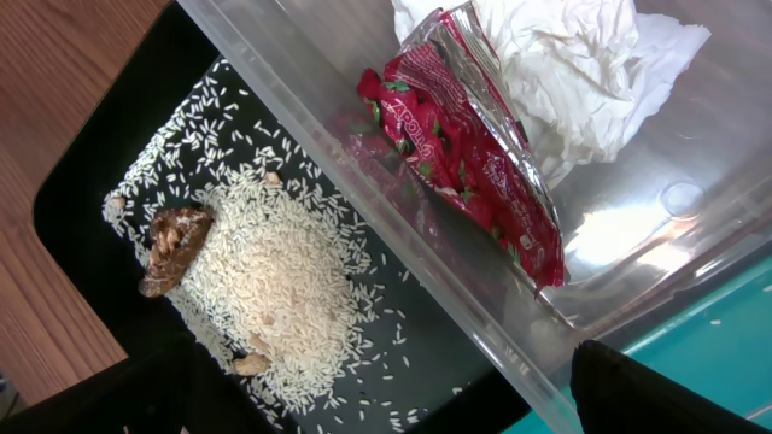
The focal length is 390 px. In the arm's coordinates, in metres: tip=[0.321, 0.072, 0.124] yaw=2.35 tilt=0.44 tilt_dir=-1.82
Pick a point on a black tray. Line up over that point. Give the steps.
Black tray: at (173, 59)
Spot straight below the gripper: (439, 262)
Error right in the image ≈ -0.153 m
Error up in the image ≈ 0.113 m
Image right, in the arm's axes = (cos(yaw), sin(yaw)) = (cos(2.35), sin(2.35)) = (-0.703, 0.711)
Image up, in the arm's axes = (-sin(yaw), cos(yaw)) = (-0.711, -0.703)
Move = error right × image right + error up × image up = -0.153 × (-0.703, 0.711) + 0.113 × (-0.711, -0.703) = (0.027, -0.188) m
Target = tip + move = (0.321, 0.072) + (0.027, -0.188) = (0.348, -0.116) m
Length of the move = √(0.027² + (-0.188)²) = 0.190 m
Lined up before moving (within 0.02 m)? 0.190 ≥ 0.02, so no
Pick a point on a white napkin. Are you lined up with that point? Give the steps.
White napkin: at (594, 56)
Spot straight below the gripper: (439, 262)
Error right in the image ≈ 0.066 m
Error up in the image ≈ 0.095 m
Image right, in the arm's axes = (cos(yaw), sin(yaw)) = (cos(2.35), sin(2.35)) = (-0.703, 0.711)
Image up, in the arm's axes = (-sin(yaw), cos(yaw)) = (-0.711, -0.703)
Move = error right × image right + error up × image up = 0.066 × (-0.703, 0.711) + 0.095 × (-0.711, -0.703) = (-0.114, -0.020) m
Target = tip + move = (0.321, 0.072) + (-0.114, -0.020) = (0.207, 0.052) m
Length of the move = √((-0.114)² + (-0.020)²) = 0.116 m
Lined up (within 0.02 m)? 0.116 ≥ 0.02, so no
